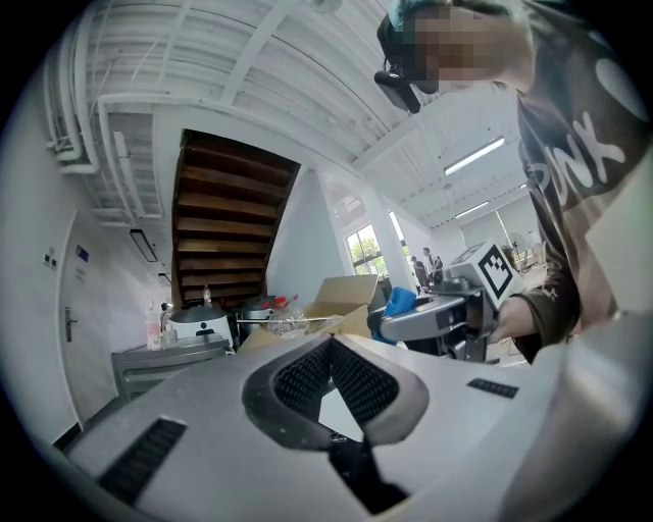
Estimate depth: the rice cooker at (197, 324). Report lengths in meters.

The depth is 0.95 meters.

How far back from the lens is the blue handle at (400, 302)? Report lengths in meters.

It's roughly 0.18 meters from the lens.

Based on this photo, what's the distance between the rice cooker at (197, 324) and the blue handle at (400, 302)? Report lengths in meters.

Roughly 1.44 meters.

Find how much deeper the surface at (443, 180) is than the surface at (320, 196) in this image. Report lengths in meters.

Roughly 0.61 meters farther from the camera.

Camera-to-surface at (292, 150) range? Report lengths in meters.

1.31 meters or so.

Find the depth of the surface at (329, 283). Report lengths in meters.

That's 1.41 meters.

